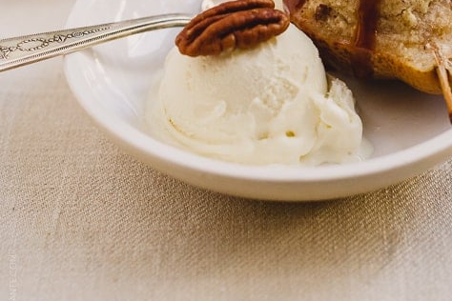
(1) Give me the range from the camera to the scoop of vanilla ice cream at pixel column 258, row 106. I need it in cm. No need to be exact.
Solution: Close to 41 cm.
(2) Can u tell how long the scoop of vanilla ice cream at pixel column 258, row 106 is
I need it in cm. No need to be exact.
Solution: It measures roughly 6 cm.
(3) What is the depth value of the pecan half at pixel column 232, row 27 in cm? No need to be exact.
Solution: It's roughly 41 cm from the lens.
